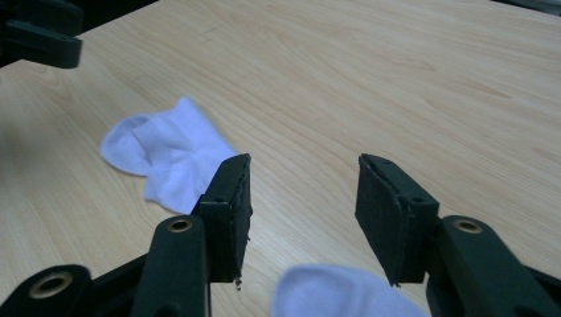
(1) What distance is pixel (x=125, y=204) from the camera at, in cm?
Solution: 22.3 cm
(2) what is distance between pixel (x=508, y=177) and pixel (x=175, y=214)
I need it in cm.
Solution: 25.0 cm
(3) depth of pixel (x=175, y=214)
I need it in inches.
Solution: 8.4 in
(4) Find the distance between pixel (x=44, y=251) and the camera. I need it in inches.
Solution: 8.0 in
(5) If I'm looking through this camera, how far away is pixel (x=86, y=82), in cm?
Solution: 33.0 cm
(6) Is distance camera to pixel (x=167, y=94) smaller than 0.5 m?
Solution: Yes
